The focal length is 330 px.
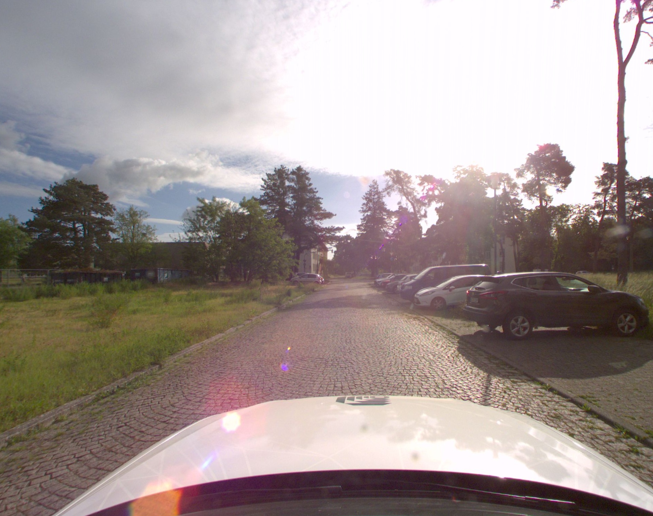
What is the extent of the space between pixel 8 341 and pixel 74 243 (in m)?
64.1

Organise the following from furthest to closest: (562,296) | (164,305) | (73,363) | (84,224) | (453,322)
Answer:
(84,224) > (164,305) > (453,322) > (562,296) > (73,363)

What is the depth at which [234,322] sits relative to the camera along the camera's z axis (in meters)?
10.2

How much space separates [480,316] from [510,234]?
76.0m

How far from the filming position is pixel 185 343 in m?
7.06

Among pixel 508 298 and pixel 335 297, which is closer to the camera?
pixel 508 298

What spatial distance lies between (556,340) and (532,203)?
65.0 meters

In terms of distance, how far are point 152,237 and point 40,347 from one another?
66.4 metres

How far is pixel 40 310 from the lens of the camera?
14744 millimetres

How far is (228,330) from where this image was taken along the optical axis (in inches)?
363

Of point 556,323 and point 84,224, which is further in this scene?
point 84,224

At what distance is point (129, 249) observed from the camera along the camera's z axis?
68729mm

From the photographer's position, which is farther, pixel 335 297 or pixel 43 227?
pixel 43 227

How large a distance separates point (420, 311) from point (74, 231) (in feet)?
230

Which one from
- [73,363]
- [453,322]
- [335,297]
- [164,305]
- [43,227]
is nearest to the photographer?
[73,363]

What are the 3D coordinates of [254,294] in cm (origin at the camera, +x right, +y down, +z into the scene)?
(-349, 185, 1678)

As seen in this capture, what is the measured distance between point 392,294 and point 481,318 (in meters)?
16.9

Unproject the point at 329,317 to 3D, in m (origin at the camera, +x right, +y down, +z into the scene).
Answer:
(0.15, 2.05, 11.30)

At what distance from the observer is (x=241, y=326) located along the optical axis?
33.1ft

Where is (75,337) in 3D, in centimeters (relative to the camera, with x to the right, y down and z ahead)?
(-608, 194, 860)

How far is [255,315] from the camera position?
1216 centimetres

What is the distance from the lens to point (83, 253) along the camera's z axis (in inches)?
2350

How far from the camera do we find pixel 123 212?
64.0 metres
